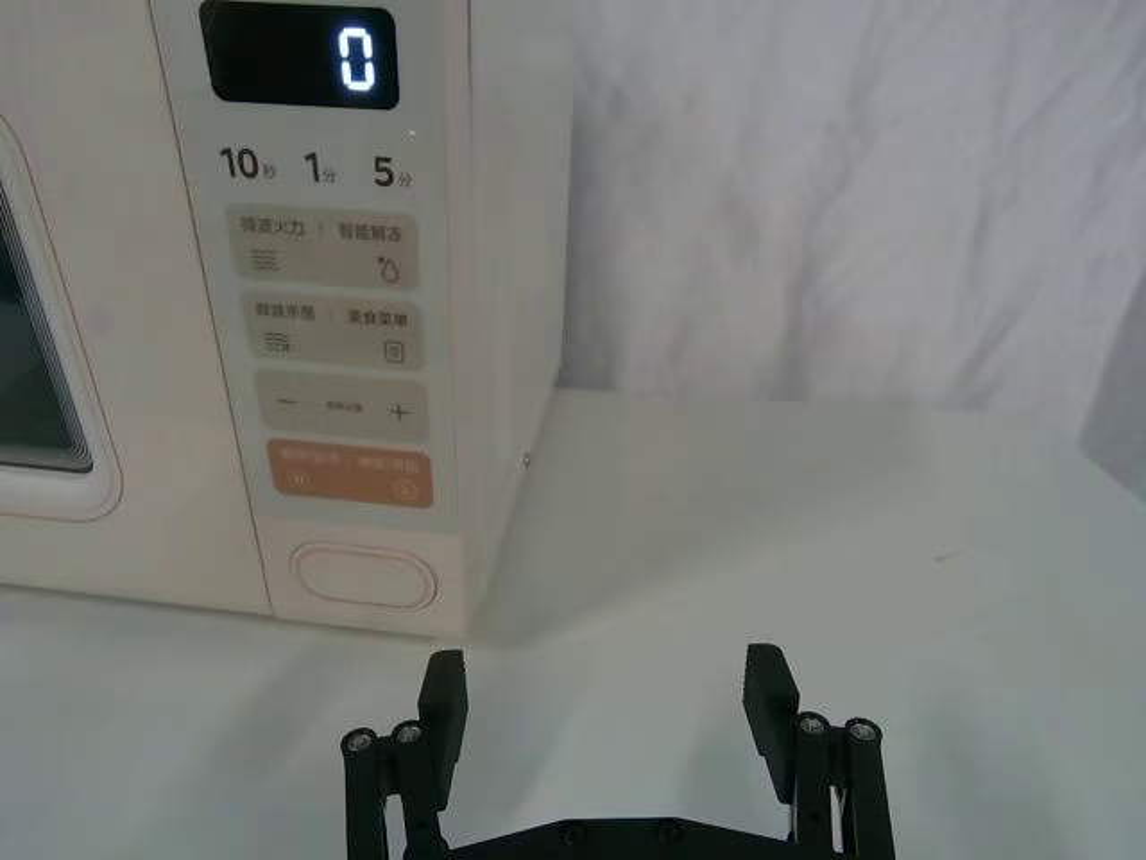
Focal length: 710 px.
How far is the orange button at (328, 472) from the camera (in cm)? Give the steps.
Actual size ~ 5.9 cm
Endpoints: (270, 467), (433, 481)
Apparent size = sqrt((433 - 270)**2 + (481 - 467)**2) = 164 px
Distance = focal length * actual size / apparent size = 710 * 5.9 / 164 = 25.5 cm
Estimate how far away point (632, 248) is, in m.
0.546
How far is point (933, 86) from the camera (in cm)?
49.0
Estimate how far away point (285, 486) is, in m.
0.251
